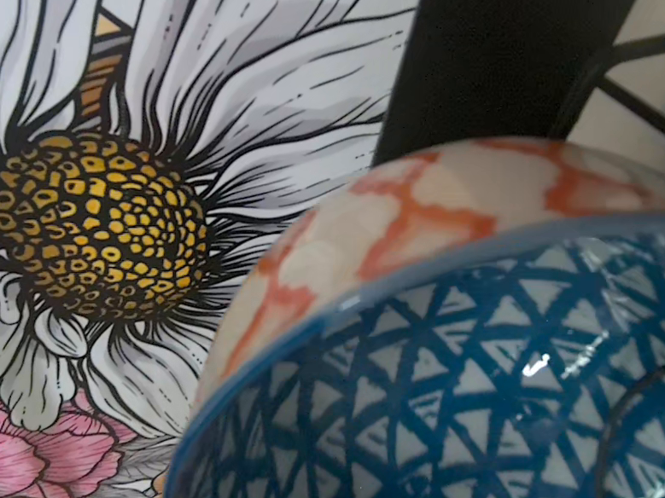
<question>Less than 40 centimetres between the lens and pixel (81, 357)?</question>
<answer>yes</answer>
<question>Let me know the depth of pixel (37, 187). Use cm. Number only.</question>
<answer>21.0</answer>
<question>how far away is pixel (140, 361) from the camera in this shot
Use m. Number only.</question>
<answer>0.299</answer>
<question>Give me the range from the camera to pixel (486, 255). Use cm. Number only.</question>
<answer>6.9</answer>
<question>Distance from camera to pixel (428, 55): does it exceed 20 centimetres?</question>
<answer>no</answer>
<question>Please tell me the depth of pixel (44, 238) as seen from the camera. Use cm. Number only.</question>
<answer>22.7</answer>
